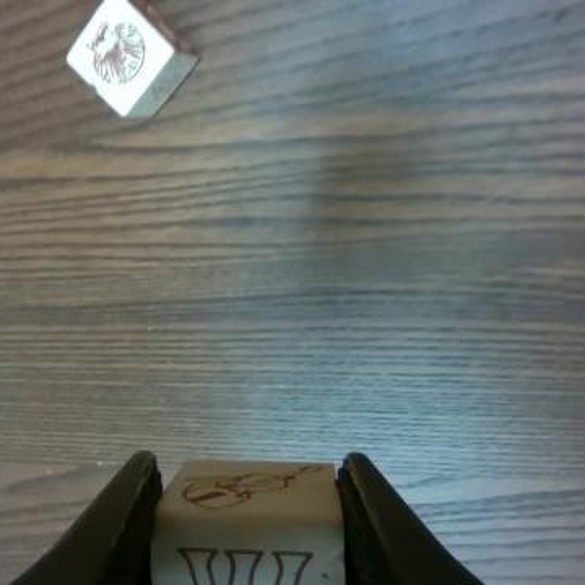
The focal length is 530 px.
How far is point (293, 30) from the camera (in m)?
0.193
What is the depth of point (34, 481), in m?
0.292
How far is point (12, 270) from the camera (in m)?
0.252
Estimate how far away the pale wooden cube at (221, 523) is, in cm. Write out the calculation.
Real size ≈ 2.9 cm
Opposite edges: (155, 523), (342, 523)
Size in the image = 342 - 155 = 187 px
Distance from the camera = focal length × real size / size in the image = 530 × 2.9 / 187 = 8.2 cm
